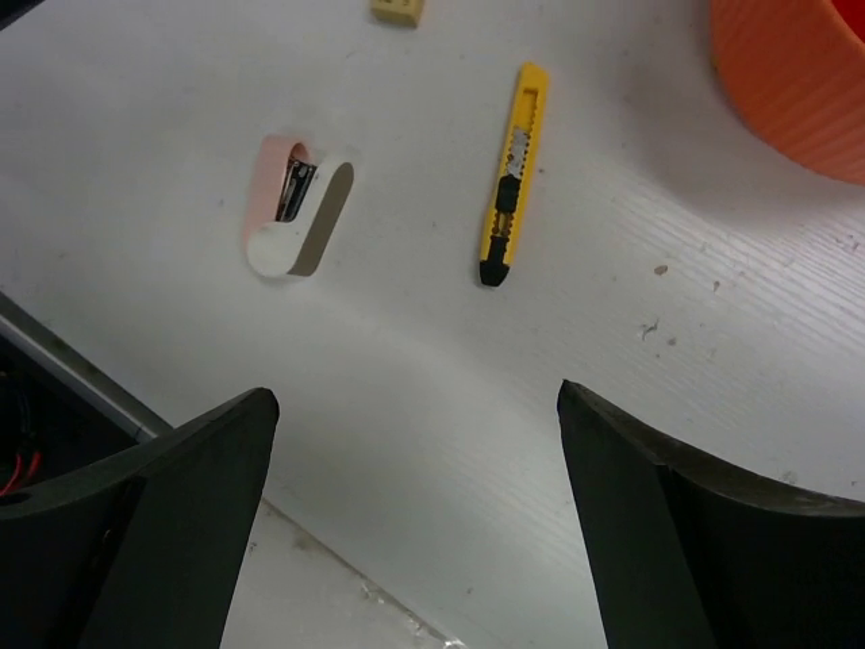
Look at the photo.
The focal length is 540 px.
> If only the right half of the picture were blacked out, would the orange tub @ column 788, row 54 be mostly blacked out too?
Yes.
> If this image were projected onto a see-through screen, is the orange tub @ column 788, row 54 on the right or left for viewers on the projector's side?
Right.
